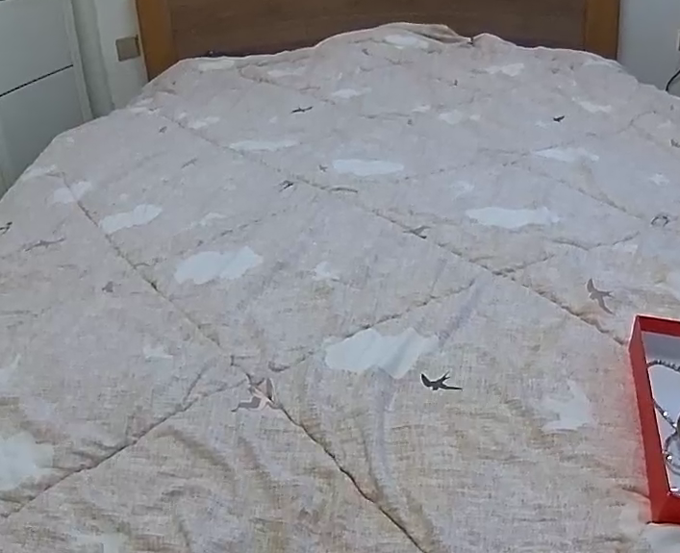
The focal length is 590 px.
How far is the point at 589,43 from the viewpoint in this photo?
1749mm

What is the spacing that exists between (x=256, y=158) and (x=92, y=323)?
0.503 m

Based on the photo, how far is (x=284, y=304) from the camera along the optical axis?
1.912 feet

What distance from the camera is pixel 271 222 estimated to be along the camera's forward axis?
2.493 feet

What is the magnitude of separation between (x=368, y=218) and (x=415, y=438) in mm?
388

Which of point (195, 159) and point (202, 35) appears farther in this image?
point (202, 35)

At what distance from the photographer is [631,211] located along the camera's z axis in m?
0.766

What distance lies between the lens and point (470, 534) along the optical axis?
338 mm

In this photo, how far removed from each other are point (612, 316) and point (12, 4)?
1785 millimetres

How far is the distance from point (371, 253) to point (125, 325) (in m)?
0.275

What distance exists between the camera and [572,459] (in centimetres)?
38.3

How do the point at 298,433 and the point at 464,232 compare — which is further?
the point at 464,232

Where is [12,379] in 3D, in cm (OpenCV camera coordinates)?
(-32.3, 8.1, 51.5)

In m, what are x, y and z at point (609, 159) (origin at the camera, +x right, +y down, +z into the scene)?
(0.459, -0.228, 0.958)

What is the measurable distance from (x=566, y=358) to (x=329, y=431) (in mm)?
211

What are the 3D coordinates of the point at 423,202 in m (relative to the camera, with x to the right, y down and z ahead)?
(0.110, -0.102, 0.791)

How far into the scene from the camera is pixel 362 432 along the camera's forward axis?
0.423 m

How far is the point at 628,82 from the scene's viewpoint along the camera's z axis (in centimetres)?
133.2

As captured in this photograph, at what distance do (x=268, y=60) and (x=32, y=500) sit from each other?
1.449m

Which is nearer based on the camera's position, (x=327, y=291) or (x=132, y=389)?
(x=132, y=389)

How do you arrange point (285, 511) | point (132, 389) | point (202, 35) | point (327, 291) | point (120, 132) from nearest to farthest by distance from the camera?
1. point (285, 511)
2. point (132, 389)
3. point (327, 291)
4. point (120, 132)
5. point (202, 35)

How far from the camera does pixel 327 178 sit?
0.893 meters

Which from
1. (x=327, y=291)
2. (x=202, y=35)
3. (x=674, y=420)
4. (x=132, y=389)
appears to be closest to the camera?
(x=674, y=420)
